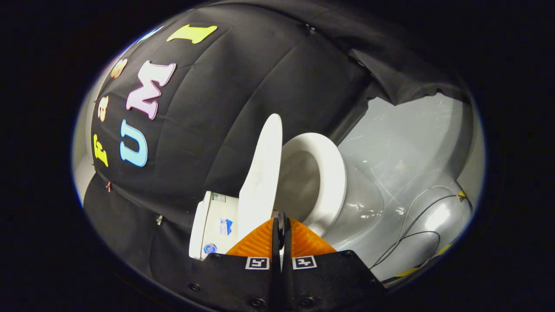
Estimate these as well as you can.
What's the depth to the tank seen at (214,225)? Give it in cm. 42.5 cm.
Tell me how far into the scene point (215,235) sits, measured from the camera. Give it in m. 0.393 m.
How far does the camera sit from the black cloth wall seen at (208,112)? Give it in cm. 57.5 cm.
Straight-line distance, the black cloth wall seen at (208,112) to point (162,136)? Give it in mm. 324 mm.
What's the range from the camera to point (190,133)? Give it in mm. 607 mm.
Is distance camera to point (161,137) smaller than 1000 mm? Yes.
